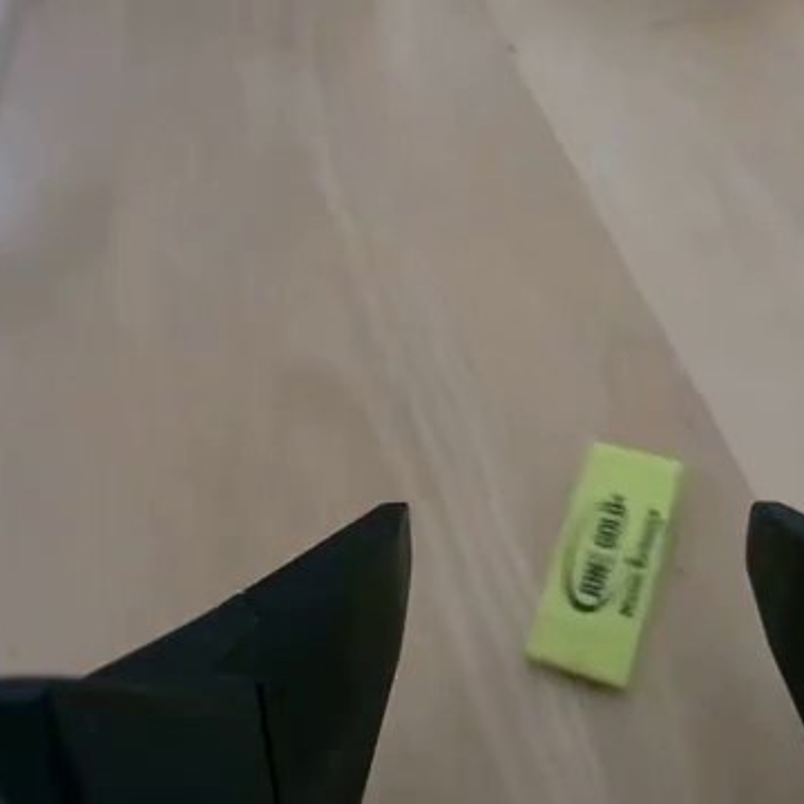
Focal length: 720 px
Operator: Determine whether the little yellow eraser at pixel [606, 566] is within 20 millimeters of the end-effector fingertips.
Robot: no
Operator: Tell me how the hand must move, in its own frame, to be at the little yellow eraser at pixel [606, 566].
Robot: right by 8 millimeters, then down by 22 millimeters, then forward by 24 millimeters
